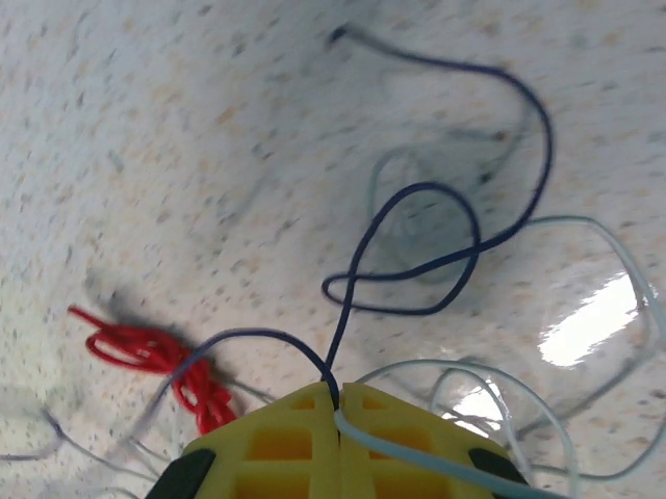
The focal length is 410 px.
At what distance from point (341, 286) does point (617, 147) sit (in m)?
0.080

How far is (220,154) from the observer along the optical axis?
0.127 m

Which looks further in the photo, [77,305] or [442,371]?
[77,305]

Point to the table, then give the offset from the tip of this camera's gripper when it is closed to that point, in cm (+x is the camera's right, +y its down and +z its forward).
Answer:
(157, 125), offset (-5.9, -7.6, 3.8)

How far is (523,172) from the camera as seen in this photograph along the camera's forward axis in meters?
0.104

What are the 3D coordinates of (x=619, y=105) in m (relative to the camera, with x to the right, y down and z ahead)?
(0.067, -0.035, 0.095)

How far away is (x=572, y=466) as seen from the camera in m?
0.115

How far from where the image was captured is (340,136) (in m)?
0.115

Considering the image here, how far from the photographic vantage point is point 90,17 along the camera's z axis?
0.130 m

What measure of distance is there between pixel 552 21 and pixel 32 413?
0.238 metres

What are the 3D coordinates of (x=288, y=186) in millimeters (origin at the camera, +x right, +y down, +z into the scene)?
(-14, -20, 123)

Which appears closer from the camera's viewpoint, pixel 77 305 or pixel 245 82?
pixel 245 82

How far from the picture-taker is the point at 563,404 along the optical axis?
0.112m

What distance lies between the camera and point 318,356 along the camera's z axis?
5.16 inches

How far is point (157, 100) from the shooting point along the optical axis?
129mm

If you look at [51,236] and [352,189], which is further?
[51,236]

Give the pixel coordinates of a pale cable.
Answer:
(413, 456)

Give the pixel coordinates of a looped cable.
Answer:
(427, 186)

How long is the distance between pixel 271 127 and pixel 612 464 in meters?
0.136

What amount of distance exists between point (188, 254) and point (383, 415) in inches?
3.58
